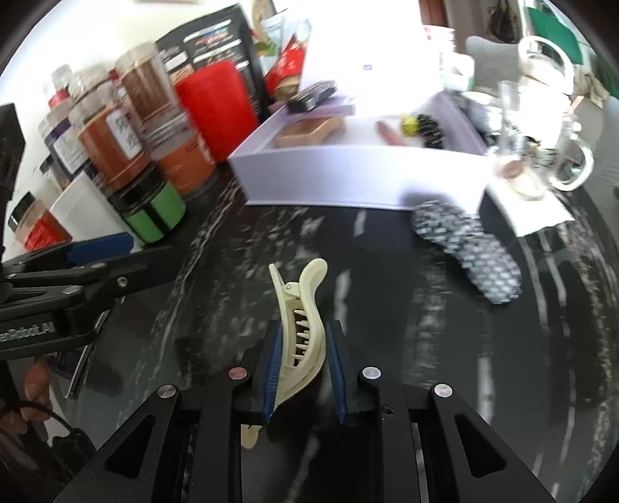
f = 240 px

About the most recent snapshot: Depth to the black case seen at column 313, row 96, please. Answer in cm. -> Estimated at 22.2 cm.
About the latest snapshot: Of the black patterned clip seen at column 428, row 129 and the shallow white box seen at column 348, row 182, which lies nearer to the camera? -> It's the shallow white box.
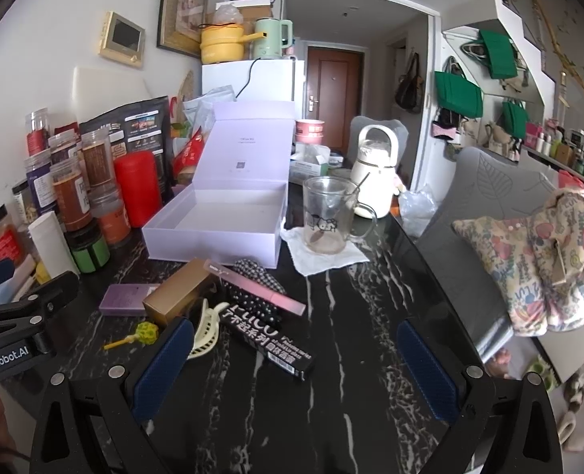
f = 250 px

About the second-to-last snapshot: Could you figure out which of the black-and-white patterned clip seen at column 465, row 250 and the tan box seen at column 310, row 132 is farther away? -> The tan box is further away.
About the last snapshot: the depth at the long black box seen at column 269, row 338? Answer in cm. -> Depth: 23.5 cm.
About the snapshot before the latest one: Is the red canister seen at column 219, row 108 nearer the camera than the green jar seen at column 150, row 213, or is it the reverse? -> That would be the green jar.
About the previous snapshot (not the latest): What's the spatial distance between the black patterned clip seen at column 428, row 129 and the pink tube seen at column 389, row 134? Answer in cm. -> It comes to 5.1 cm.
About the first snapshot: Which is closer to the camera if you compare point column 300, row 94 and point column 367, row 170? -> I'd say point column 367, row 170.
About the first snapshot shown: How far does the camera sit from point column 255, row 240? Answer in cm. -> Roughly 20.5 cm from the viewpoint.
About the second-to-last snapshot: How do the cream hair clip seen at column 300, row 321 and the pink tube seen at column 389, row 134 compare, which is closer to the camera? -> The cream hair clip is closer.
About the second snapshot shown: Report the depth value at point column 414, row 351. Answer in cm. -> 8.4 cm or so.
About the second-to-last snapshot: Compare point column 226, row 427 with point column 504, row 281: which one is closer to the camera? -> Closer: point column 226, row 427
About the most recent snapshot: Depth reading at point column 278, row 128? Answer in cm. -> Somewhere near 59.3 cm.
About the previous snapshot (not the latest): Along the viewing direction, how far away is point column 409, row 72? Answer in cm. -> Close to 24.4 cm.
